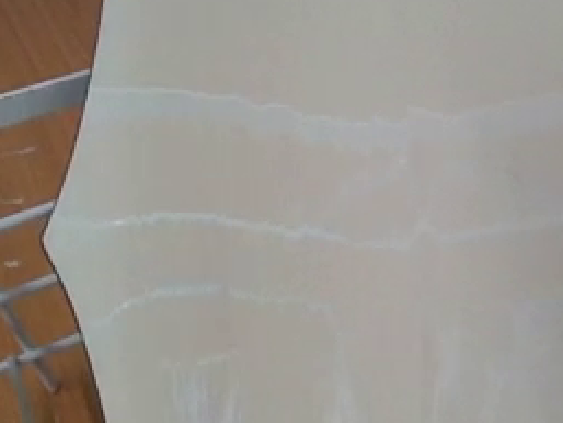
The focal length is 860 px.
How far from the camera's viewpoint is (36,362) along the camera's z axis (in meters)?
0.332

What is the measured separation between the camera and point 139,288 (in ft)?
0.633

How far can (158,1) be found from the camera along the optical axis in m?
0.167

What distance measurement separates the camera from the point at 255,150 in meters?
0.137

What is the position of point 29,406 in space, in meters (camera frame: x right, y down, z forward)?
(-0.089, 0.071, 0.327)

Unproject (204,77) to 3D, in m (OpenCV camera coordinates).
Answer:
(-0.012, -0.023, 0.152)

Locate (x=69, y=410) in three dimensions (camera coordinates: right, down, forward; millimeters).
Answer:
(-75, 72, 323)

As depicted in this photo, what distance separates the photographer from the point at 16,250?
1.241 feet

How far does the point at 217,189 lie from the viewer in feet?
0.494

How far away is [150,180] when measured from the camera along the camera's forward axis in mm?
180

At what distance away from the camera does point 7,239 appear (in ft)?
1.255

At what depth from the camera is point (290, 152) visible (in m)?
0.127
